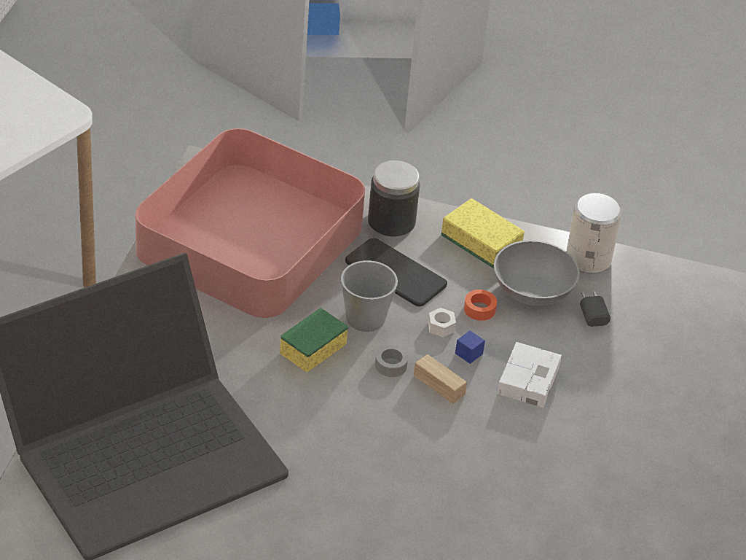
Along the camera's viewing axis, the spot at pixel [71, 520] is 2.56 m out.
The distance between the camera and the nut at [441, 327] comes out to 2.87 m.
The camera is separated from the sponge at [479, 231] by 3.01 m.
